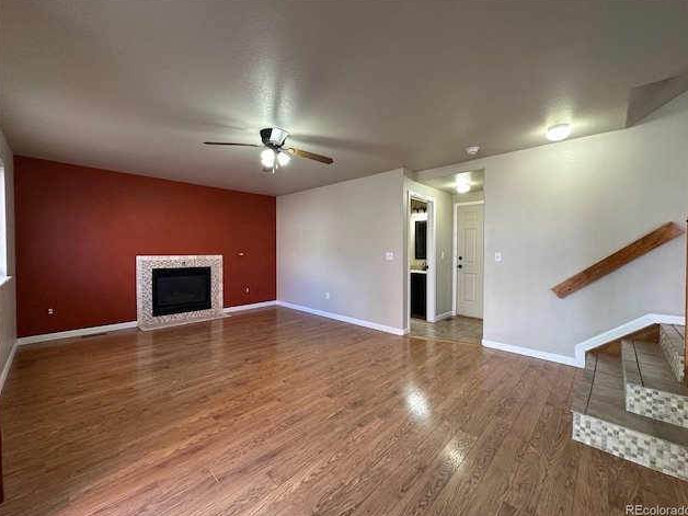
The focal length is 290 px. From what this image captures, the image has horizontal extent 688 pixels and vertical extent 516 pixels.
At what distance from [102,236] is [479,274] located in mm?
6487

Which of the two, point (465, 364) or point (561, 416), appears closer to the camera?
point (561, 416)

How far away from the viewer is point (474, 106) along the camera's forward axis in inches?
96.5

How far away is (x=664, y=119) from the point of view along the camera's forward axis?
2.66m

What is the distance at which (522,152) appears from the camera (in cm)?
352

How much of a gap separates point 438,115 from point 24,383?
4.67 metres

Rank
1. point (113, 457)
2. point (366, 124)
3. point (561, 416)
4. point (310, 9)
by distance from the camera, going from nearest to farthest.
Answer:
point (310, 9)
point (113, 457)
point (561, 416)
point (366, 124)

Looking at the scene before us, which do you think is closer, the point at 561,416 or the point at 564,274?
the point at 561,416

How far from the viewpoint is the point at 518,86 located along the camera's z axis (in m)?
2.13

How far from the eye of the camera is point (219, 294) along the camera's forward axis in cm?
585

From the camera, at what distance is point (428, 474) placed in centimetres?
169

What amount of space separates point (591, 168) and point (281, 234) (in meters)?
5.52

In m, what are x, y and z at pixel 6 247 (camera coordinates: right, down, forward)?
(-3.69, -0.12, 3.19)

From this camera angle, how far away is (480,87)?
215 cm

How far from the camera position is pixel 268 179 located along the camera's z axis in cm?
506

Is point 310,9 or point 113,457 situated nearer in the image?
point 310,9

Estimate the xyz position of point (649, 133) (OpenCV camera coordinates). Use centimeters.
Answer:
(291, -119, 274)

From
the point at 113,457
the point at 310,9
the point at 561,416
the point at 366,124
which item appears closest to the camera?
the point at 310,9

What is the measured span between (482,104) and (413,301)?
12.9 feet

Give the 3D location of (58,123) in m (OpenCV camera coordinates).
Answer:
(-2.78, -1.31, 2.84)

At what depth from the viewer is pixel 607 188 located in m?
2.98

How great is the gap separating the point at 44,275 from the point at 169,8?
14.8 feet

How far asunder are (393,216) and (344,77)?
2653mm
